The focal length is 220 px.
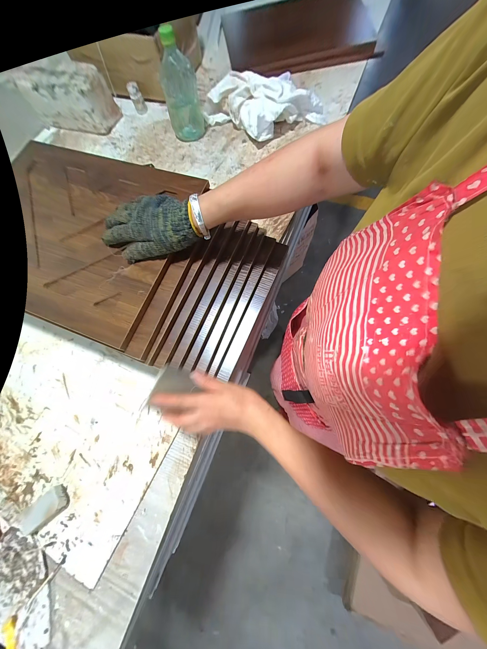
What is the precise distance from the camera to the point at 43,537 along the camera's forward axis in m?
0.363

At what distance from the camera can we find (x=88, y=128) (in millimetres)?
643

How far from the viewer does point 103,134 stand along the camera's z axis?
65.3 cm

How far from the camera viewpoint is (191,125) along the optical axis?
0.579 meters

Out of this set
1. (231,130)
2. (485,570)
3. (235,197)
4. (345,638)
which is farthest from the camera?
(345,638)

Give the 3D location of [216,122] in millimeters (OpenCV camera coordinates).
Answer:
(-76, -561, 599)

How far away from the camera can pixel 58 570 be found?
34.7 centimetres

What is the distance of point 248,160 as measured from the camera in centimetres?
56.5

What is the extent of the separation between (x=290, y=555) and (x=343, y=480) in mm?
1272

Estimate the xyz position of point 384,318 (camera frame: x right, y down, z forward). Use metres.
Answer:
(0.114, -0.005, 0.174)

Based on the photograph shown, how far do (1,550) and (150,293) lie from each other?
1.619 feet

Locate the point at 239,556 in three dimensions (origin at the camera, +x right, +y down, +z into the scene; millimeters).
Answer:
(-20, 1169, 1085)

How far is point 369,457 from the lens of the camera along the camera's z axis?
0.557 feet

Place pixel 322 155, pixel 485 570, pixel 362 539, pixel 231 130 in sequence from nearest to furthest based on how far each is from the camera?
pixel 485 570, pixel 362 539, pixel 322 155, pixel 231 130

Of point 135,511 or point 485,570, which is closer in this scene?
point 485,570

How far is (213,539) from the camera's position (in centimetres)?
110.6

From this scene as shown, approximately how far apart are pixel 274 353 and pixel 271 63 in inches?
43.97

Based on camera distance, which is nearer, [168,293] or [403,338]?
[403,338]

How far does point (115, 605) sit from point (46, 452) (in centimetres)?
26.8

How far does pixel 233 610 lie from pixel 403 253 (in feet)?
5.473

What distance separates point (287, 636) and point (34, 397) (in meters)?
1.533

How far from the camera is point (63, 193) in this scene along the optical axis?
41.9cm

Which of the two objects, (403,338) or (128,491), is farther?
(128,491)
